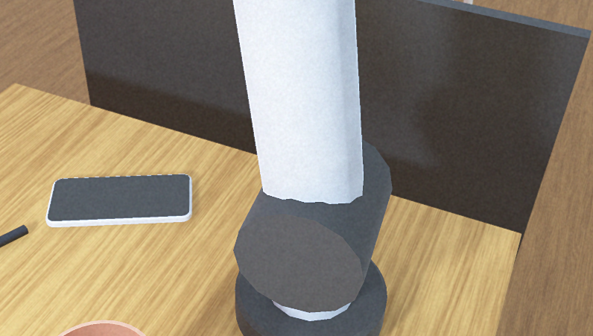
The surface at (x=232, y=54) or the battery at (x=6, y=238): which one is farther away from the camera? surface at (x=232, y=54)
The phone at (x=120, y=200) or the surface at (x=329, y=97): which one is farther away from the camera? phone at (x=120, y=200)
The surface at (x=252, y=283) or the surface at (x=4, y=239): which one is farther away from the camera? surface at (x=4, y=239)
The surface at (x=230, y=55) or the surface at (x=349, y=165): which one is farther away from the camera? surface at (x=230, y=55)
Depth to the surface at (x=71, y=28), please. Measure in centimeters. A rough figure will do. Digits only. 232
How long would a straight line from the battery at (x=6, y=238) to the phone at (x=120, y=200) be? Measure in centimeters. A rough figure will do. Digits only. 12
